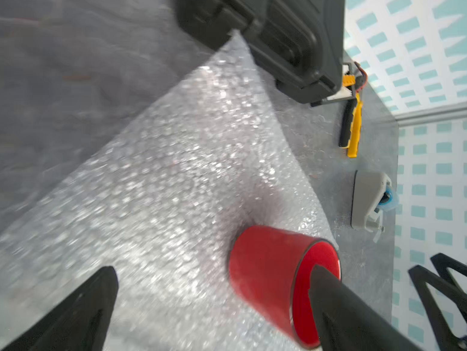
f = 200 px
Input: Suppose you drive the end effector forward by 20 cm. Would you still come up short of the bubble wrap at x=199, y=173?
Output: no
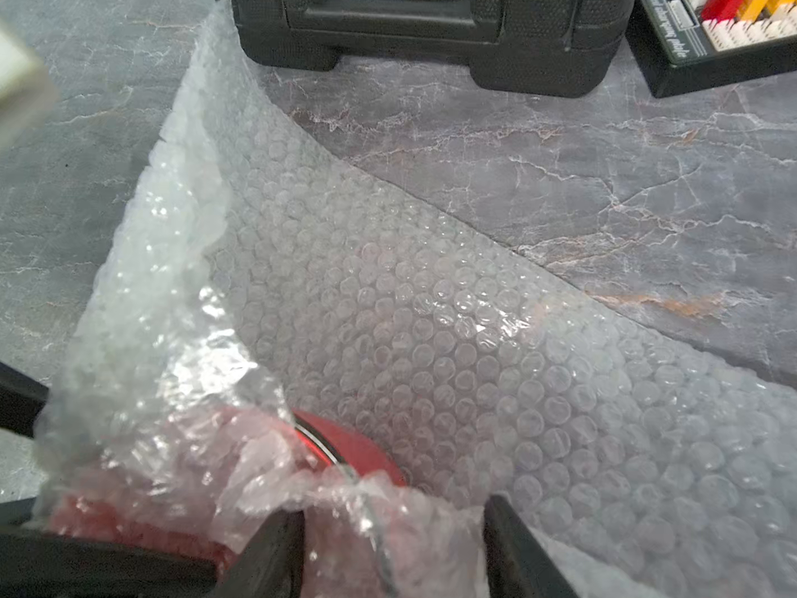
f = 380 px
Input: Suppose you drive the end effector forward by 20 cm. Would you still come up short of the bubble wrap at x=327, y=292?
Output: no
